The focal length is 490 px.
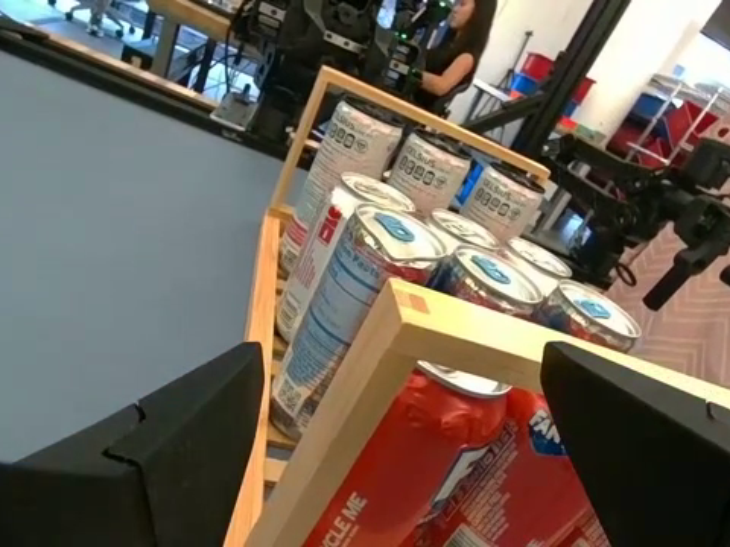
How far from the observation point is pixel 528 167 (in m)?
0.48

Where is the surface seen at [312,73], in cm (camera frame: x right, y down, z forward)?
(-7.5, -28.6, 70.5)

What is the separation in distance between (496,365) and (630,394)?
55mm

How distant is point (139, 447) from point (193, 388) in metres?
0.02

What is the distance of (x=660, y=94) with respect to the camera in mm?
2815

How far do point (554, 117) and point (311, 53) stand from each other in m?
0.34

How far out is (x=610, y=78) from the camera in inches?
112.04

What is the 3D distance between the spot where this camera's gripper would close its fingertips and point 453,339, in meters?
0.02

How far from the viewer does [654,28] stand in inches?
108.70

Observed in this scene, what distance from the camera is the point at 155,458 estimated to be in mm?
61

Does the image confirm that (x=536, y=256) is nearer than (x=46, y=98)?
Yes

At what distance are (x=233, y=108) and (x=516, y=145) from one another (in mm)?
417

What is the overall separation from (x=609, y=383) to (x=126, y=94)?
69.3cm

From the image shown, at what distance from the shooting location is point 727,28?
2872 millimetres

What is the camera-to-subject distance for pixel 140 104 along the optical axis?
0.61m

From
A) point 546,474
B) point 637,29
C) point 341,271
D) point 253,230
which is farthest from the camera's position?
point 637,29

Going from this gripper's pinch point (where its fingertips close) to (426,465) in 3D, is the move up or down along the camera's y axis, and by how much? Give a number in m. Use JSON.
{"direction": "down", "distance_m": 0.054}

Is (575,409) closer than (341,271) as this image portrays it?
Yes

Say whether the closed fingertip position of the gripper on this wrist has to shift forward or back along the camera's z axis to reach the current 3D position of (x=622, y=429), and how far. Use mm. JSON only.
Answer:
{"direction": "back", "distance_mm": 31}

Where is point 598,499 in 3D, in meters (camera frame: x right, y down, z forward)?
(0.041, 0.040, 0.086)

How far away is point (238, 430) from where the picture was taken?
0.291 feet

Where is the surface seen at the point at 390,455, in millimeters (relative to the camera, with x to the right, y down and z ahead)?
(9, 69, 185)

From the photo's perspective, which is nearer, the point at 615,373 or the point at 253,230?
the point at 615,373

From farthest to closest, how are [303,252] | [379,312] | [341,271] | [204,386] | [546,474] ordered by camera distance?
[303,252] > [341,271] > [546,474] > [379,312] > [204,386]

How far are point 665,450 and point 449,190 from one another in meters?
0.36

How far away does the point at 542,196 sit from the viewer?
40.5 centimetres

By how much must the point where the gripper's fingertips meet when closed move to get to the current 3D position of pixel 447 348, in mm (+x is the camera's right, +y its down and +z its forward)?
(13, -1, 18)
